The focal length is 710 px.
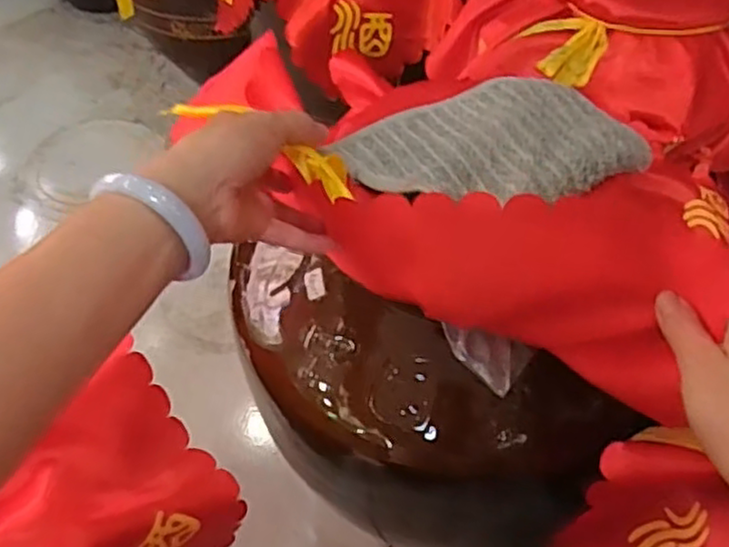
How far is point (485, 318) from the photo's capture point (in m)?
0.432

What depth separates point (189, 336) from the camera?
949mm

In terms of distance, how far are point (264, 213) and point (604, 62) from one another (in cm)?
38.7

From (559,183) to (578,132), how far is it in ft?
0.186

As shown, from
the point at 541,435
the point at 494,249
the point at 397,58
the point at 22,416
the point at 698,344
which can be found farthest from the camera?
the point at 397,58

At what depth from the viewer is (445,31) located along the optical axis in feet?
2.539

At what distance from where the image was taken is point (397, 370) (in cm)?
54.5

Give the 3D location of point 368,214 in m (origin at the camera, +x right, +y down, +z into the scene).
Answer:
(0.003, -0.034, 0.411)

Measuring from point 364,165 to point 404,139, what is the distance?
1.48 inches

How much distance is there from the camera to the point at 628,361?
399 mm

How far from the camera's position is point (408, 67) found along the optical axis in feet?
2.710

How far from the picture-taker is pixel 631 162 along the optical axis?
49.4cm

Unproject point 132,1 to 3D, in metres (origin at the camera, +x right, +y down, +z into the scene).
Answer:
(-0.335, -0.393, 1.063)

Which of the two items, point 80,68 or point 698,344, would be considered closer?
point 698,344

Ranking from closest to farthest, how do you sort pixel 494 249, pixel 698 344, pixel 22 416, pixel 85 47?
pixel 22 416
pixel 698 344
pixel 494 249
pixel 85 47

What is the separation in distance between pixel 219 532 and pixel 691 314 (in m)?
0.334

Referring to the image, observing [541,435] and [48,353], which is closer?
[48,353]

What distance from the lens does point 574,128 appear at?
50.1 cm

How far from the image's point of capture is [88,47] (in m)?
1.312

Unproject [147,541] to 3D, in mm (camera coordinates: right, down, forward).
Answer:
(-130, 160, 421)

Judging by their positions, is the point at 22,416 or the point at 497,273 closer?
the point at 22,416

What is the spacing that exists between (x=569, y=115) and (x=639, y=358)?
0.203 meters

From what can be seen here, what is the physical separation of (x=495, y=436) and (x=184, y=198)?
0.960 feet
